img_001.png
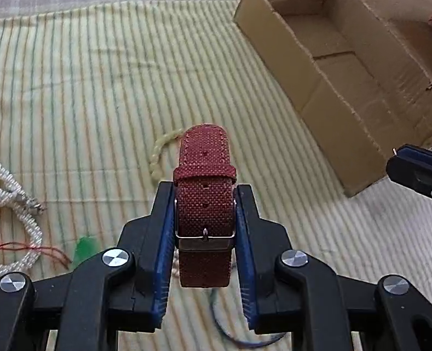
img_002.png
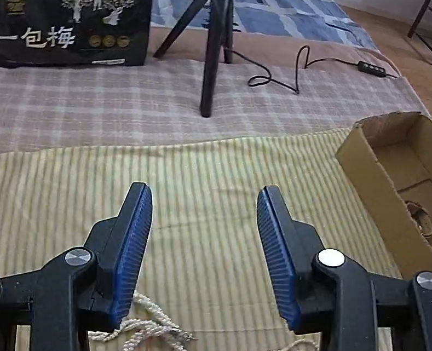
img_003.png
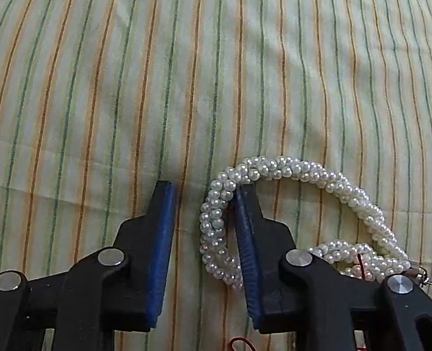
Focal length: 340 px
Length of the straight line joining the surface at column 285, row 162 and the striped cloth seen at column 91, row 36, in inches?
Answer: 3.5in
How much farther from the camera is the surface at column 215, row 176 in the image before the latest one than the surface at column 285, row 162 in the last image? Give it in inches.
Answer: 10.0in
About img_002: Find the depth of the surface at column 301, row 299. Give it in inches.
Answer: 2.9in
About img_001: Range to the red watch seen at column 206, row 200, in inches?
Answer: 4.4in
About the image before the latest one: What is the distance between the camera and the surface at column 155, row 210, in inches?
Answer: 13.2in
